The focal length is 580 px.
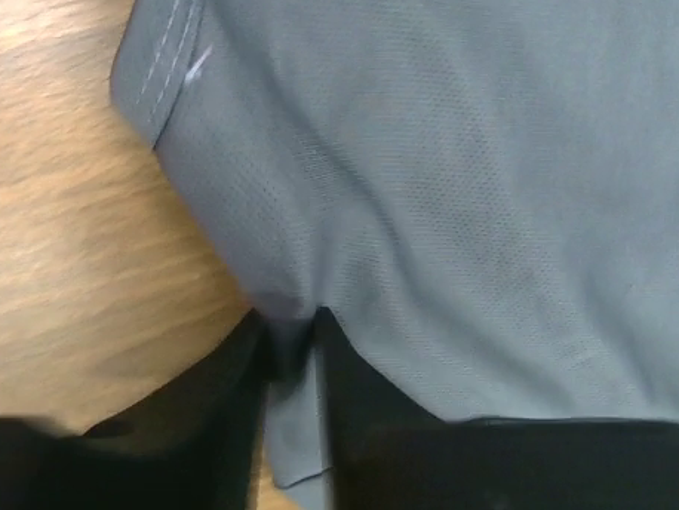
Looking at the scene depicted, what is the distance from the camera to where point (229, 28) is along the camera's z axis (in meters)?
0.124

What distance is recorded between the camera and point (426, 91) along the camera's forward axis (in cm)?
14.0

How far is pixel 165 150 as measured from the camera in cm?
12.7

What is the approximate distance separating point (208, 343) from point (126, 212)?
0.042 metres

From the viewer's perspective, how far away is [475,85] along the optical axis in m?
0.142

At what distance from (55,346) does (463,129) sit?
4.55 inches

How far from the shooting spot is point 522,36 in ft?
0.465

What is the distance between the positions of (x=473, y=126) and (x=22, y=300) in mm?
118

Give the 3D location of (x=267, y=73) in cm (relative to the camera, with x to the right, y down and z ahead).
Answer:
(-1.6, -4.1, 12.9)

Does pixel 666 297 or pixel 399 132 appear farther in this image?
pixel 666 297

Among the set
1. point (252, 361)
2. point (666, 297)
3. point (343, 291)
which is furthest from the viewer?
point (666, 297)

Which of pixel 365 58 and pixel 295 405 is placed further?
pixel 295 405

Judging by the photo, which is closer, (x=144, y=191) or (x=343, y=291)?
(x=144, y=191)

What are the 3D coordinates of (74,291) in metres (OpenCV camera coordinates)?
(-0.065, 0.009, 0.138)

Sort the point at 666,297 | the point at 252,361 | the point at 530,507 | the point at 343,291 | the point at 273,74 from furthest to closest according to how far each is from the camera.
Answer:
the point at 666,297 > the point at 343,291 > the point at 273,74 > the point at 252,361 > the point at 530,507

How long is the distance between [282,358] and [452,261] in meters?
0.053

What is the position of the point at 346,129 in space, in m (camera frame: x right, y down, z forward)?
(0.001, -0.030, 0.138)

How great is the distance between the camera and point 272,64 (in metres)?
0.128

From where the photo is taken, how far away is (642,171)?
166 millimetres

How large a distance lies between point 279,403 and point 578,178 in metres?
0.102

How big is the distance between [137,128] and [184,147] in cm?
1.1

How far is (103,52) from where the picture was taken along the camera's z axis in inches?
4.71

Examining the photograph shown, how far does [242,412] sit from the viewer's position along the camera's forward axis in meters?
0.091
